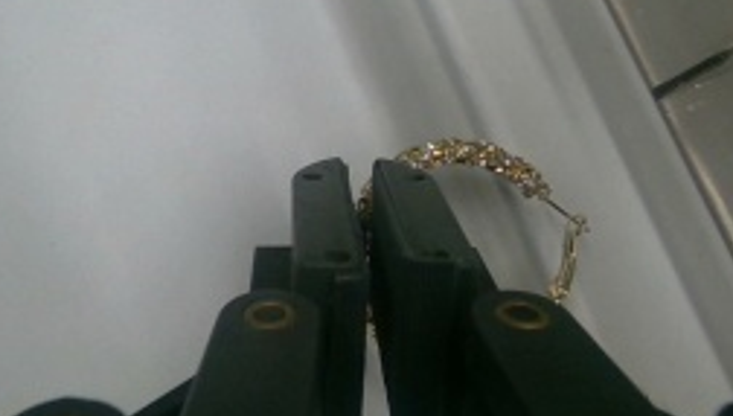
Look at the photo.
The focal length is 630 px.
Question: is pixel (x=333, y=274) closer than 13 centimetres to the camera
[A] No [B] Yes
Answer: B

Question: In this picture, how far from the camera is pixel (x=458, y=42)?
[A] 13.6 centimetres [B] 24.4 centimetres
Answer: A

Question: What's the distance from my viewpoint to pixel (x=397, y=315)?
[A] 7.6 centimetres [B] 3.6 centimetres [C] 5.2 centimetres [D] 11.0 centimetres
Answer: A

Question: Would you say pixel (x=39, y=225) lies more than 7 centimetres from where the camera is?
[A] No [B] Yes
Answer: B

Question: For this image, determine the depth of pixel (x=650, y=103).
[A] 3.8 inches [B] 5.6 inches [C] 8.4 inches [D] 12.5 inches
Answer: B

